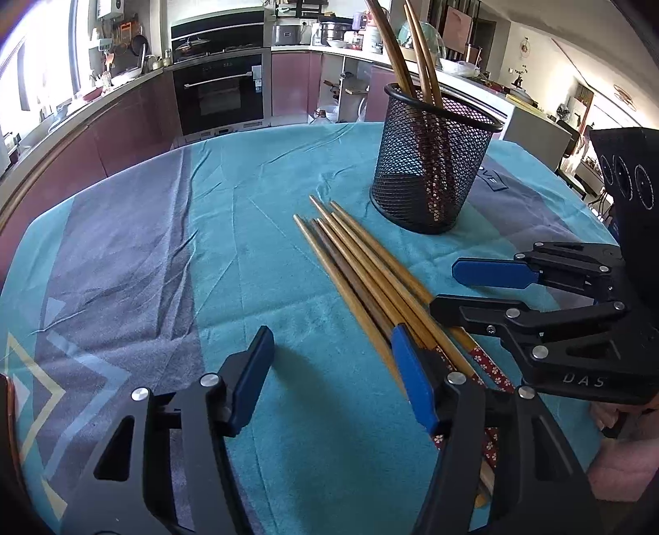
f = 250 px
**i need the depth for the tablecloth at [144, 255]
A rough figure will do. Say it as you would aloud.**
one hundred forty-eight millimetres

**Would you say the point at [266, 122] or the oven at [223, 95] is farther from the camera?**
the point at [266, 122]

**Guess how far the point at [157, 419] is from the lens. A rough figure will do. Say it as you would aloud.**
fifty-four millimetres

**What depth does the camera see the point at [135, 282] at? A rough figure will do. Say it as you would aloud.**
one hundred thirty-three millimetres

